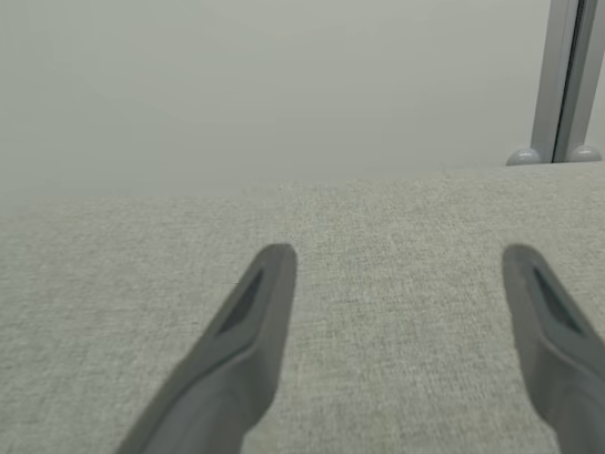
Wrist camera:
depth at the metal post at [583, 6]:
50.1 cm
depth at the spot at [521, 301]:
8.7 cm
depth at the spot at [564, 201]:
23.4 cm
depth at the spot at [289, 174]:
59.1 cm
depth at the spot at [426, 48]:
51.6 cm
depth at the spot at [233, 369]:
7.8 cm
